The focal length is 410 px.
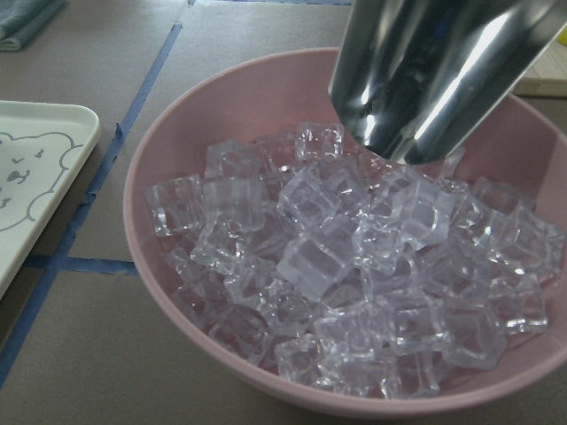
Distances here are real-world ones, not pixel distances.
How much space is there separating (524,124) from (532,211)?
0.044 metres

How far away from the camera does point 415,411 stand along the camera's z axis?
114mm

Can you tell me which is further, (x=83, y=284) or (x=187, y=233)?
(x=83, y=284)

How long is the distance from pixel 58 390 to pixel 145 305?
0.196ft

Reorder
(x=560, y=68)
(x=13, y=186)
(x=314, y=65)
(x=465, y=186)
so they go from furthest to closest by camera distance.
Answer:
1. (x=560, y=68)
2. (x=13, y=186)
3. (x=314, y=65)
4. (x=465, y=186)

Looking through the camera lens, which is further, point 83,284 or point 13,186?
point 13,186

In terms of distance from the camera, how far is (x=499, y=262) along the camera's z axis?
190 millimetres

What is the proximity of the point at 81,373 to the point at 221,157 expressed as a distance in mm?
136

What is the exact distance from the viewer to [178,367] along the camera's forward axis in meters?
0.219

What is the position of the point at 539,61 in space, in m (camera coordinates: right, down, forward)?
(0.241, -0.145, 0.387)

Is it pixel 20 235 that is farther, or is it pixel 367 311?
pixel 20 235

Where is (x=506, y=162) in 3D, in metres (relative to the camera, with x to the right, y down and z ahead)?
(0.118, -0.028, 0.219)

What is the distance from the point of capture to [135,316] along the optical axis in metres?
0.237

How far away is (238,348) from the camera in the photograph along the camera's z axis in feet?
0.550

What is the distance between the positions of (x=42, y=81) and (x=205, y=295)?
33.4cm

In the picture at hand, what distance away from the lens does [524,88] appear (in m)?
0.377

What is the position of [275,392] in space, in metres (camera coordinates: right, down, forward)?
(-0.003, 0.054, 0.124)

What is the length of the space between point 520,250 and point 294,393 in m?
0.129

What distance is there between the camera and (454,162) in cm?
24.0

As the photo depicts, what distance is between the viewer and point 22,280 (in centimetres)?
25.2

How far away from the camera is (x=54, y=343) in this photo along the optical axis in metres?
0.227

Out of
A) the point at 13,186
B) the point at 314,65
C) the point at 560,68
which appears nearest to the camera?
the point at 314,65

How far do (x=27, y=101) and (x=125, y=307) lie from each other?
24.9 cm
